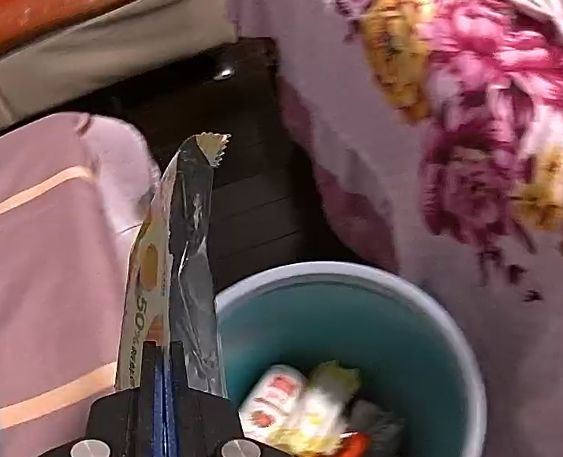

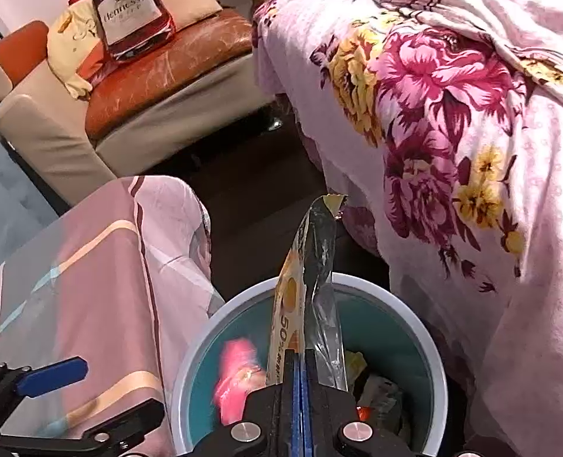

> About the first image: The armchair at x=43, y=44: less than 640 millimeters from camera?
no
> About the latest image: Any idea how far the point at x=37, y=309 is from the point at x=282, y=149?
approx. 1047 millimeters
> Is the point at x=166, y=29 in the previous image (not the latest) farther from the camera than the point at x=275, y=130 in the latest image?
no
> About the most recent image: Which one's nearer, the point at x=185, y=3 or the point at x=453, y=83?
the point at x=453, y=83
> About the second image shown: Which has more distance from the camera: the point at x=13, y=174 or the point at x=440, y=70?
the point at x=13, y=174
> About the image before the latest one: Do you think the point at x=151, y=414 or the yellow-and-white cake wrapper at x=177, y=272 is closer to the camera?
the point at x=151, y=414
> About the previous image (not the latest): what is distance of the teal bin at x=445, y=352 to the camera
approx. 336 millimeters
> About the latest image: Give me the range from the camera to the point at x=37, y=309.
approx. 368 millimeters
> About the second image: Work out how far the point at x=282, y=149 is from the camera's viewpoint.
approx. 1292 millimeters
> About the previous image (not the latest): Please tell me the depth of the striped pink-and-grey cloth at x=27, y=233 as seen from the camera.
approx. 366 millimeters
